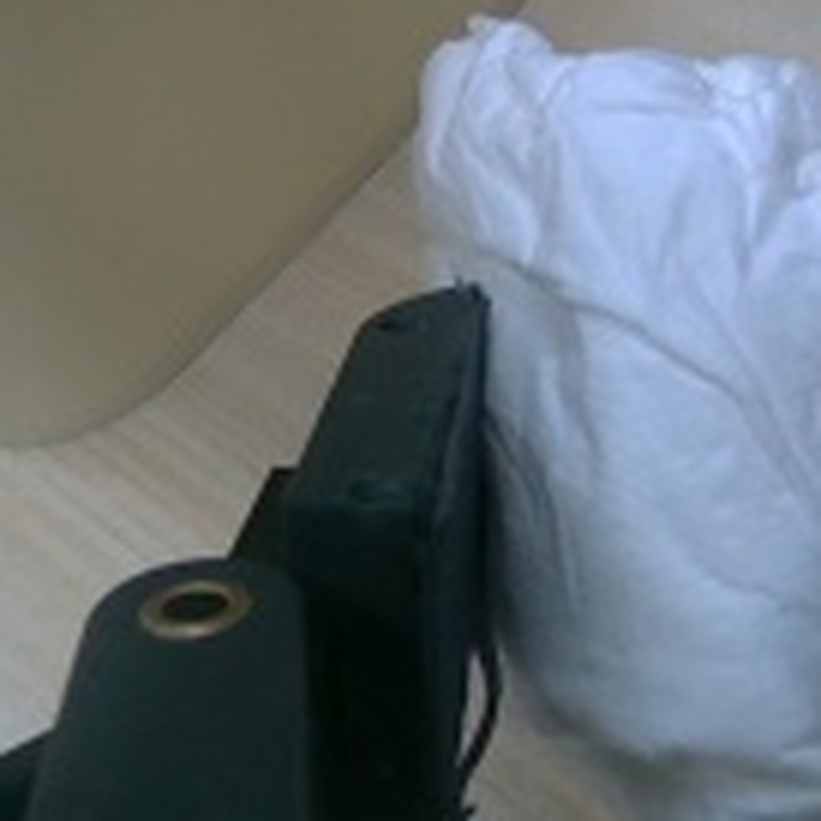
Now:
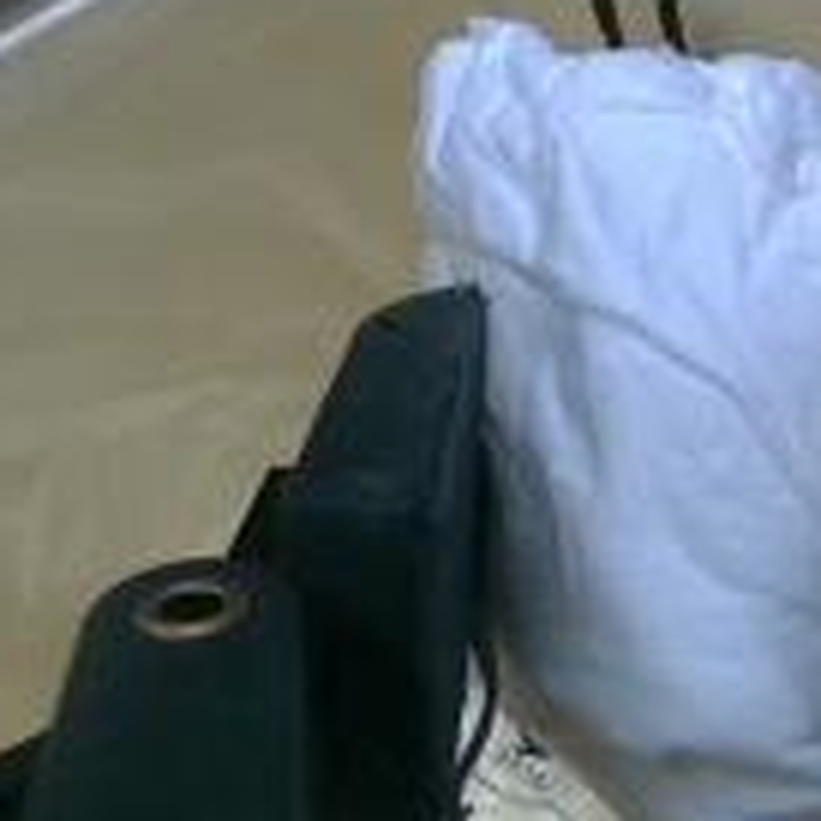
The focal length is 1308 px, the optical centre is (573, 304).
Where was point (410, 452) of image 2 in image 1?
on the gripper
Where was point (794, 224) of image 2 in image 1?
moved
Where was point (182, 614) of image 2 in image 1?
on the gripper
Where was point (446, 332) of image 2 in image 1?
on the gripper
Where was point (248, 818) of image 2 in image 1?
on the gripper
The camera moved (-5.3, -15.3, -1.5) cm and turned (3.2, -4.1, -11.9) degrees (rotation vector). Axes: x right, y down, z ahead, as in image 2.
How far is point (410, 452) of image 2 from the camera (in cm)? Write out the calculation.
In image 1: it moves with the camera, so can't triangulate
Depth ~ 7.6 cm
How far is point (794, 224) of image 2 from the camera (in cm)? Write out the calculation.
In image 1: it moved, so can't triangulate
Depth ~ 9.6 cm
